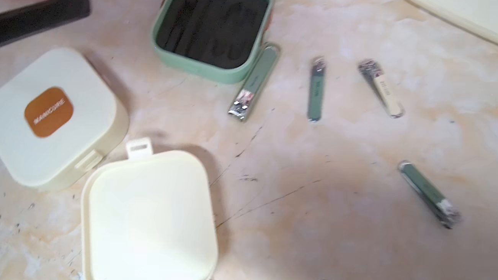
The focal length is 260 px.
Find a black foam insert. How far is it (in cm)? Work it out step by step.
Location: (211, 24)
Edge pixels: (168, 6), (256, 35)
Size in pixels = √((256 − 168)² + (35 − 6)²) = 93 px
Actual size ≈ 10.2 cm
Distance = focal length × actual size ÷ size in pixels = 260 × 10.2 ÷ 93 = 28.5 cm
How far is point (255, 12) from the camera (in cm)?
26.7
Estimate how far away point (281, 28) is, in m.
0.277
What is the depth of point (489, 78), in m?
0.244
